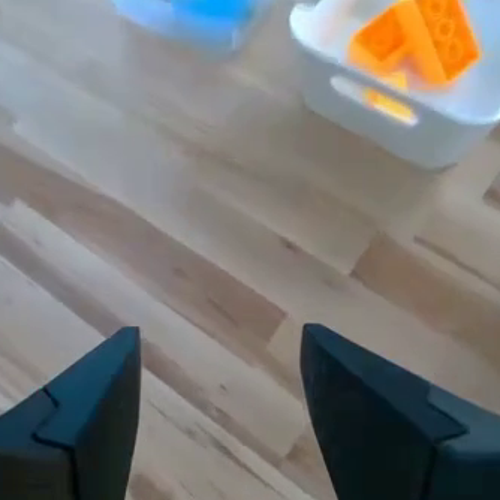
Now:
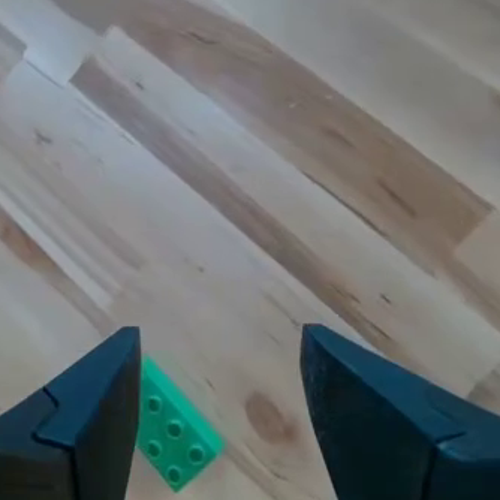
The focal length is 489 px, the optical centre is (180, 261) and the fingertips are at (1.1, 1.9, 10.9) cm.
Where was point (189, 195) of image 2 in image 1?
[78, 323]
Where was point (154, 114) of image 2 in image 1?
[49, 263]
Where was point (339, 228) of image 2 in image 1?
[188, 340]
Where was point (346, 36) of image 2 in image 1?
[181, 203]
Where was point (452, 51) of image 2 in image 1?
[248, 210]
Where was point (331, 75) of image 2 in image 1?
[173, 230]
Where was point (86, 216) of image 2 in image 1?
out of view
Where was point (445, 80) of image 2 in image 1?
[246, 229]
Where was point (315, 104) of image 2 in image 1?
[164, 251]
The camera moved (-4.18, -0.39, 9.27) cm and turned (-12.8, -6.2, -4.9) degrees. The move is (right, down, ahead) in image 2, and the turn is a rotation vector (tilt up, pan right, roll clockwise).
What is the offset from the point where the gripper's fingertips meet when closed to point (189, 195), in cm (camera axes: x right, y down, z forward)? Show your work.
Match in image 1: (78, 323)
Lens distortion: small
Without the rotation = (78, 323) rotated by (12.8, 6.2, 4.9) degrees = (132, 207)
Parallax in x = 132 - 189 = -57 px
Pixels from centre = 132 - 180 = -48 px
Depth = (focal length * move right - pixels from centre * move ahead) / parallax = (489 * (-4.18) - (-48) * 9.27) / (-57) = (-2044.02 - (-444.96)) / (-57) = -1599.06 / (-57) = 28.1 cm
Right of the camera = (x - centre x) * depth / focal length = (189 - 180) * 28.1 / 489 = 0.5 cm
Down from the camera = (y - centre y) * depth / focal length = (195 - 261) * 28.1 / 489 = -3.8 cm
Offset = (right, down, depth) - fingertips = (0.5, -3.8, 28.1) - (1.1, 1.9, 10.9) = (-0.6, -5.7, 17.2) cm
If I closed now, would that point be between the fingertips? no
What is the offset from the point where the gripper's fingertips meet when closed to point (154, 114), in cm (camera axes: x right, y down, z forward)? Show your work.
Match in image 1: (49, 263)
Lens distortion: small
Without the rotation = (49, 263) rotated by (12.8, 6.2, 4.9) degrees = (107, 144)
Parallax in x = 107 - 154 = -47 px
Pixels from centre = 107 - 180 = -73 px
Depth = (focal length * move right - pixels from centre * move ahead) / parallax = (489 * (-4.18) - (-73) * 9.27) / (-47) = (-2044.02 - (-676.71)) / (-47) = -1367.31 / (-47) = 29.1 cm
Right of the camera = (x - centre x) * depth / focal length = (154 - 180) * 29.1 / 489 = -1.5 cm
Down from the camera = (y - centre y) * depth / focal length = (114 - 261) * 29.1 / 489 = -8.7 cm
Offset = (right, down, depth) - fingertips = (-1.5, -8.7, 29.1) - (1.1, 1.9, 10.9) = (-2.6, -10.6, 18.2) cm
If I closed now, would that point be between the fingertips? no
